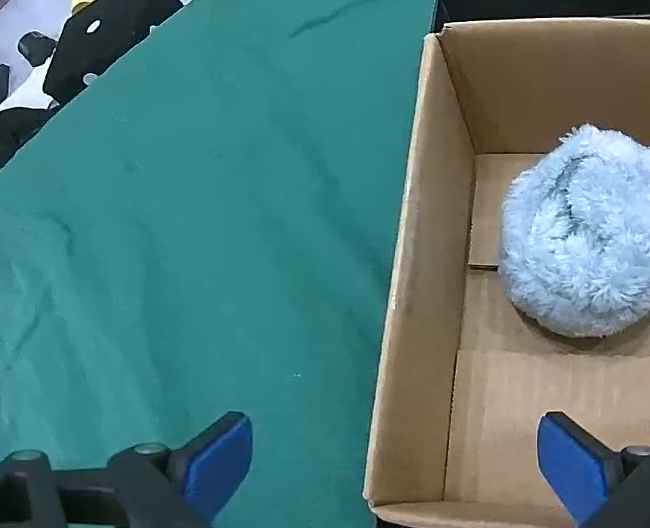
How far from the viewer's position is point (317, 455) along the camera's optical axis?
10.38 inches

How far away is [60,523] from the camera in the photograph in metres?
0.070

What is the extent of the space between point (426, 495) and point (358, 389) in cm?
8.0

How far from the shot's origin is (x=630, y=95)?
0.205 m

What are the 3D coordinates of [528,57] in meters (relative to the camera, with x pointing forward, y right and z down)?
(0.206, 0.080, -0.085)

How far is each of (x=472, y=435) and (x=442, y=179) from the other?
0.349ft

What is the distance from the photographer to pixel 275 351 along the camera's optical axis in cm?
29.7

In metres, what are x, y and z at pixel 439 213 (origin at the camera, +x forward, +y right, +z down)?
(0.209, 0.043, -0.019)

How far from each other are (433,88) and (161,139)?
27.2 cm

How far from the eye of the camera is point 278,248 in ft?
1.061

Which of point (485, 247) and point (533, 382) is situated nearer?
point (533, 382)

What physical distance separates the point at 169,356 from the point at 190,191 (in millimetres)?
115

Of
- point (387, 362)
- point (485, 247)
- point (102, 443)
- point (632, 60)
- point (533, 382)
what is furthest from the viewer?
point (102, 443)

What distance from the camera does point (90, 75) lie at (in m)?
0.953

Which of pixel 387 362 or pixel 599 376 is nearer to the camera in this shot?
pixel 387 362

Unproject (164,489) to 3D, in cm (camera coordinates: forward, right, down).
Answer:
(8.2, -2.6, 3.5)

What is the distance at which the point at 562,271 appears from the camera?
0.605ft

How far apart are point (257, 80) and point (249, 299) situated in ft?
0.562

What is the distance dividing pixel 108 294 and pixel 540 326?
0.286 metres

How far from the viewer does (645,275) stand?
6.56 inches

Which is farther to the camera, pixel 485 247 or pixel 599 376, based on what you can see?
pixel 485 247

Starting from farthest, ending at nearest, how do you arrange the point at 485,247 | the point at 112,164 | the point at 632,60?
the point at 112,164 > the point at 485,247 > the point at 632,60

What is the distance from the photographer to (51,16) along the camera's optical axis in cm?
167.6
